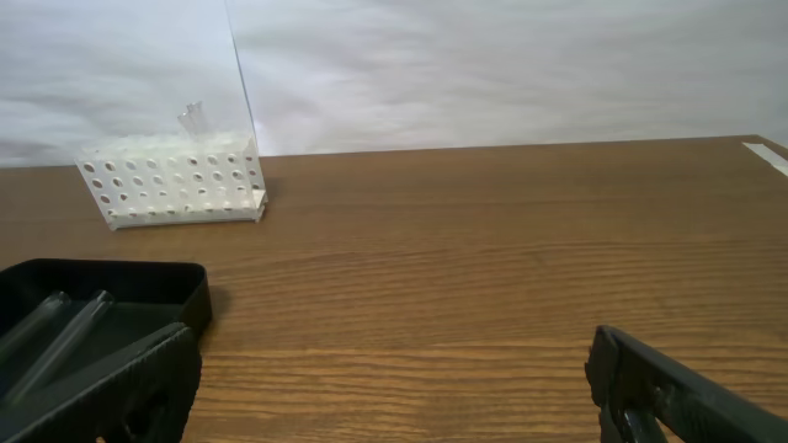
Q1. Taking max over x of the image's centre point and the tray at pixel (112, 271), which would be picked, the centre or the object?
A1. the centre

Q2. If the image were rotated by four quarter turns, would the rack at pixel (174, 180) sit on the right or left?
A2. left

